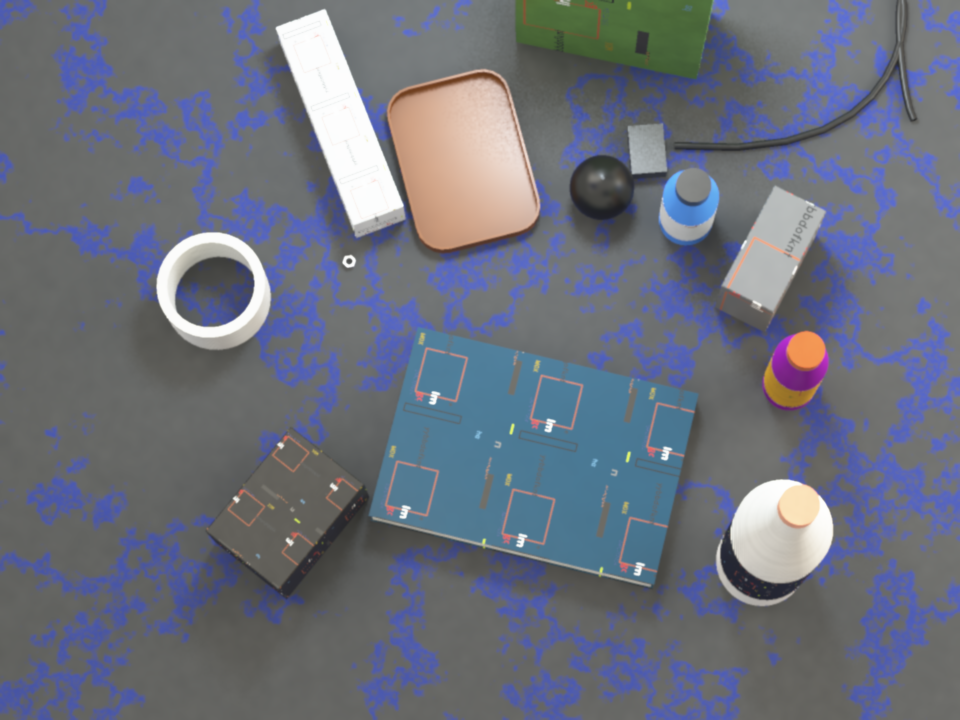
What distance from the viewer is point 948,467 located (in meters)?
2.048

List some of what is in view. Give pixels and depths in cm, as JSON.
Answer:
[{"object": "box", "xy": [341, 123], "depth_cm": 208.4}, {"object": "block", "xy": [647, 151], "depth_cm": 209.9}]

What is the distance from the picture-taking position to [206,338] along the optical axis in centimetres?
204.3

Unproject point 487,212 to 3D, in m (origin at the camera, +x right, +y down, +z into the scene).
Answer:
(0.007, -0.130, 2.104)

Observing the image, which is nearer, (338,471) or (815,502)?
(815,502)

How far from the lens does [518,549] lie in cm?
201.4

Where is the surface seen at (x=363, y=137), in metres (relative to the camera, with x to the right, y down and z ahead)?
(-0.102, -0.194, 2.081)

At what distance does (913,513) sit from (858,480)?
54 millimetres

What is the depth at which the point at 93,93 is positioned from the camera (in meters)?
2.139

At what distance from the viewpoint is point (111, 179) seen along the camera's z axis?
2.120 metres

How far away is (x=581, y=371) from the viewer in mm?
2046

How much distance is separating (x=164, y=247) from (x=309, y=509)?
0.289 m

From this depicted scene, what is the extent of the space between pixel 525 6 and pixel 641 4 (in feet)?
0.378

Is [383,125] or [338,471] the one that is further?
[383,125]

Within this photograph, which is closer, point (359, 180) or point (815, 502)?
point (815, 502)

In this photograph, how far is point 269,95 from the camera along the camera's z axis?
2135mm

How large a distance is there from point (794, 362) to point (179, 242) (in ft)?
1.831

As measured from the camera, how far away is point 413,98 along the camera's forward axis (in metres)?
2.128
